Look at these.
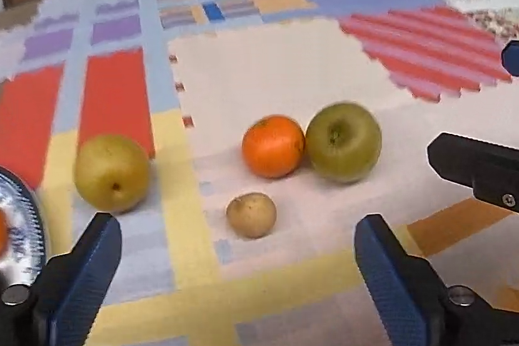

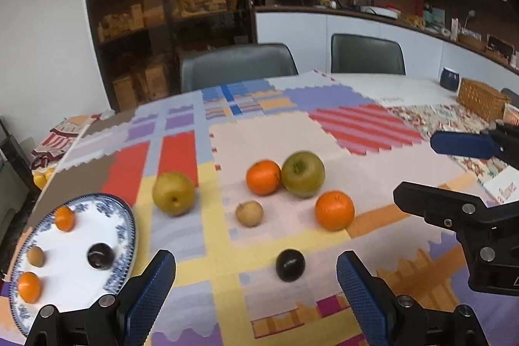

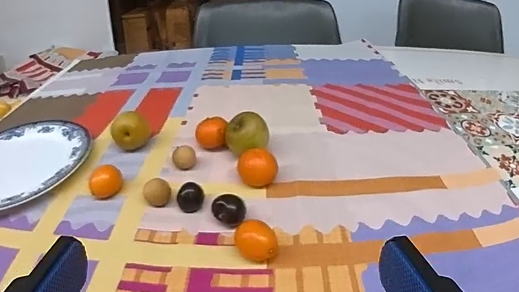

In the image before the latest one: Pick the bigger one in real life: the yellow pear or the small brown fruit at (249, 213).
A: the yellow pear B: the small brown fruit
A
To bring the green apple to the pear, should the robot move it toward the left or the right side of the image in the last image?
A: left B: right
A
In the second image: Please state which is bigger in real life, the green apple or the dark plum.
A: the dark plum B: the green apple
B
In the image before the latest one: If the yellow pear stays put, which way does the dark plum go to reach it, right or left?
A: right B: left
B
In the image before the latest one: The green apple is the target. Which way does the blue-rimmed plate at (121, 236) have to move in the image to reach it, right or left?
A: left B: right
B
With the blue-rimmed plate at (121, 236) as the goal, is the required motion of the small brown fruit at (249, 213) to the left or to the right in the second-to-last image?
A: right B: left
B
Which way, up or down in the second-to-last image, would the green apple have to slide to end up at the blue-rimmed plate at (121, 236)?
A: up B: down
B
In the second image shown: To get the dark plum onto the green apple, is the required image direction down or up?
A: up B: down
A
